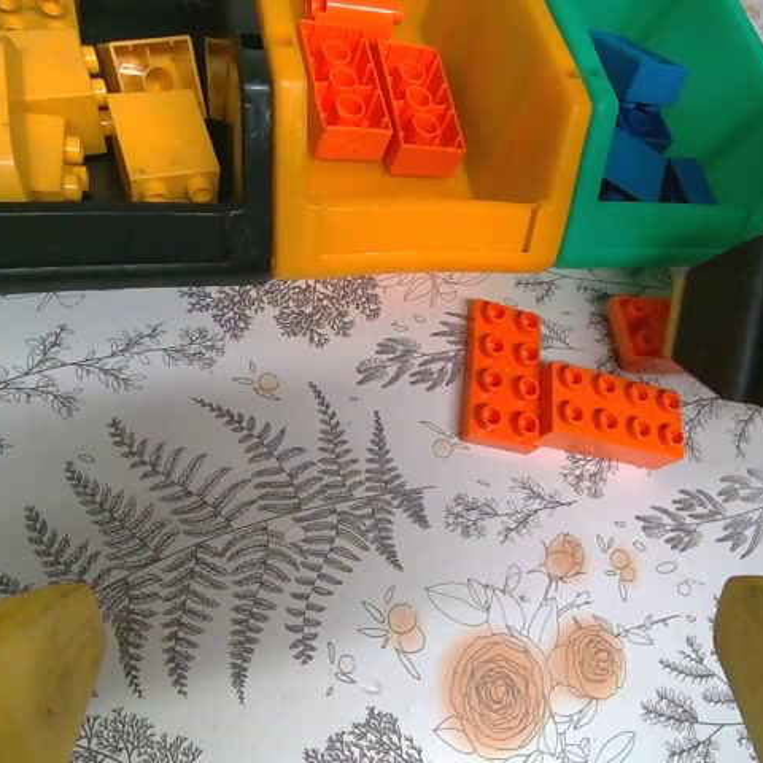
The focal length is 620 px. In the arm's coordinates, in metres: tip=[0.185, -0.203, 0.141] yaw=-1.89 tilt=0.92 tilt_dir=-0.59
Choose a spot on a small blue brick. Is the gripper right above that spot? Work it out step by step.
Small blue brick: at (642, 78)
Spot straight below the gripper: (277, 638)
Gap right in the image ≈ 0.157 m
Gap up in the image ≈ 0.260 m
Image right, in the arm's axes = (cos(yaw), sin(yaw)) = (cos(-1.89), sin(-1.89)) = (-0.314, -0.949)
Image up, in the arm's axes = (-sin(yaw), cos(yaw)) = (0.949, -0.314)
Move = gap right × image right + gap up × image up = 0.157 × (-0.314, -0.949) + 0.260 × (0.949, -0.314) = (0.197, -0.231) m
Goal = tip + move = (0.185, -0.203) + (0.197, -0.231) = (0.382, -0.434) m
Distance to move = √(0.197² + (-0.231)²) = 0.304 m
Lined up (within 0.02 m)? 0.304 ≥ 0.02, so no
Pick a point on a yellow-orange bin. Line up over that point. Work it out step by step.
Yellow-orange bin: at (350, 218)
Spot straight below the gripper: (277, 638)
Gap right in the image ≈ 0.009 m
Gap up in the image ≈ 0.139 m
Image right, in the arm's axes = (cos(yaw), sin(yaw)) = (cos(-1.89), sin(-1.89)) = (-0.314, -0.949)
Image up, in the arm's axes = (-sin(yaw), cos(yaw)) = (0.949, -0.314)
Move = gap right × image right + gap up × image up = 0.009 × (-0.314, -0.949) + 0.139 × (0.949, -0.314) = (0.129, -0.052) m
Goal = tip + move = (0.185, -0.203) + (0.129, -0.052) = (0.314, -0.255) m
Distance to move = √(0.129² + (-0.052)²) = 0.139 m
Lined up already (within 0.02 m)? 0.139 ≥ 0.02, so no
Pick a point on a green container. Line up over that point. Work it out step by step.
Green container: at (735, 118)
Spot straight below the gripper: (277, 638)
Gap right in the image ≈ 0.196 m
Gap up in the image ≈ 0.234 m
Image right, in the arm's axes = (cos(yaw), sin(yaw)) = (cos(-1.89), sin(-1.89)) = (-0.314, -0.949)
Image up, in the arm's axes = (-sin(yaw), cos(yaw)) = (0.949, -0.314)
Move = gap right × image right + gap up × image up = 0.196 × (-0.314, -0.949) + 0.234 × (0.949, -0.314) = (0.161, -0.259) m
Goal = tip + move = (0.185, -0.203) + (0.161, -0.259) = (0.346, -0.462) m
Distance to move = √(0.161² + (-0.259)²) = 0.305 m
Lined up already (within 0.02 m)? 0.305 ≥ 0.02, so no
